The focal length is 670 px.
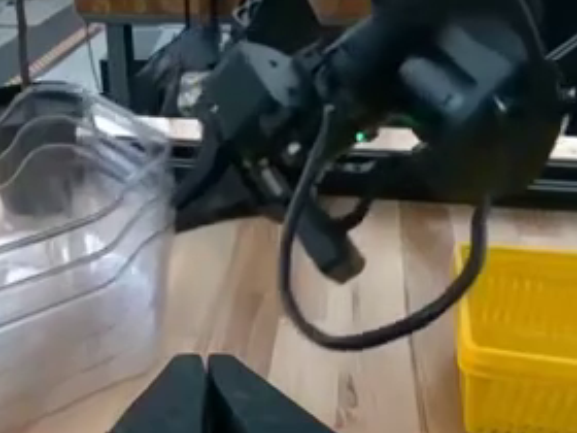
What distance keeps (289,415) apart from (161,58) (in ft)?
6.57

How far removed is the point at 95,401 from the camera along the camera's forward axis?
0.42m

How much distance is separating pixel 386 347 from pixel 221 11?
1.44 m

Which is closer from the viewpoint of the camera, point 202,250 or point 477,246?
point 477,246

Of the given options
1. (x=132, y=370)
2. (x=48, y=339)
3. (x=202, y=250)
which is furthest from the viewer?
(x=202, y=250)

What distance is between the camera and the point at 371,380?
0.46 meters

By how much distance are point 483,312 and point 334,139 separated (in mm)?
177

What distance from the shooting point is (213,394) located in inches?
3.44

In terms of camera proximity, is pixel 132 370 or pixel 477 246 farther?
pixel 132 370

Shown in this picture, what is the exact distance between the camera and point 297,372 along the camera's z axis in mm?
459

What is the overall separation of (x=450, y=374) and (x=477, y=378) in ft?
0.27

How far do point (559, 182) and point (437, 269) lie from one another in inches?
7.43

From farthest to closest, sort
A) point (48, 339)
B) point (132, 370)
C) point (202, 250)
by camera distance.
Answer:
1. point (202, 250)
2. point (132, 370)
3. point (48, 339)

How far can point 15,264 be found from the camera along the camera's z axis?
354 mm

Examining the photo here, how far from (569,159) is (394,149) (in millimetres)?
173

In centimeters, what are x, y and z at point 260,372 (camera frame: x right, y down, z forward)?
(-2.0, 10.7, 45.7)

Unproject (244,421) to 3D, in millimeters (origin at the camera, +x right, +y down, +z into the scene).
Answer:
(-5, 24, 78)

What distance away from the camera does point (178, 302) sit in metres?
0.52

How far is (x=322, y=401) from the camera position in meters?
0.44

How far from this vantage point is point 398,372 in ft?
1.53

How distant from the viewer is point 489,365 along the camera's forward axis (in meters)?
0.38

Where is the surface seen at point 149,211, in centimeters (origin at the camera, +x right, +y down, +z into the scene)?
(-8.9, -0.4, 41.9)
